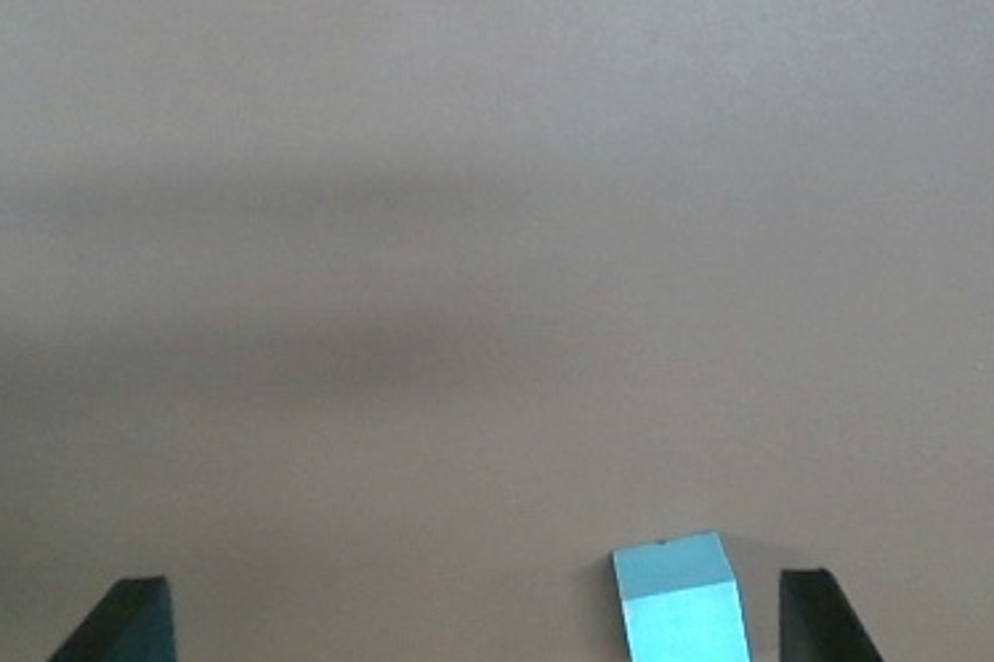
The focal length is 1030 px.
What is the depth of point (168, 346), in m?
0.572
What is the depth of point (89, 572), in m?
0.592
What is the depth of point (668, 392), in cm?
57.8
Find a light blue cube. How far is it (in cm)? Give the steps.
Position in the image: (681, 599)
Endpoints: (625, 626), (740, 605)
Span in pixels = sqrt((740 - 625)^2 + (626 - 605)^2) = 117 px
Physical span ≈ 6.2 cm
Distance from the camera = focal length * physical span / span in pixels = 1030 * 6.2 / 117 = 54.6 cm
